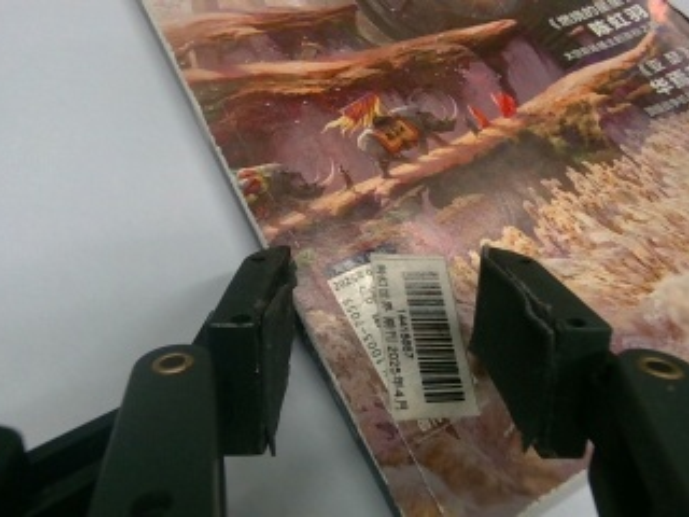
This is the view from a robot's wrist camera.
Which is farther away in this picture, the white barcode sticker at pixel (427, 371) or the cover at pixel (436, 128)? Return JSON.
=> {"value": "cover"}
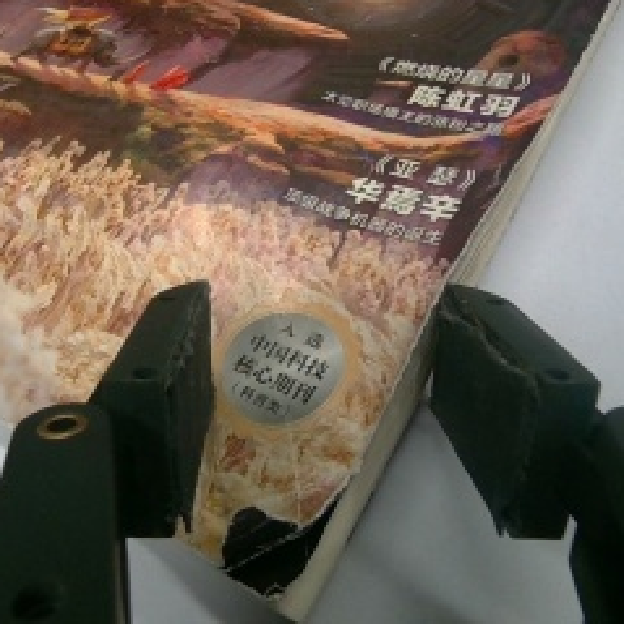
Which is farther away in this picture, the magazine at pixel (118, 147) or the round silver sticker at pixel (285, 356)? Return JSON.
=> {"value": "magazine"}
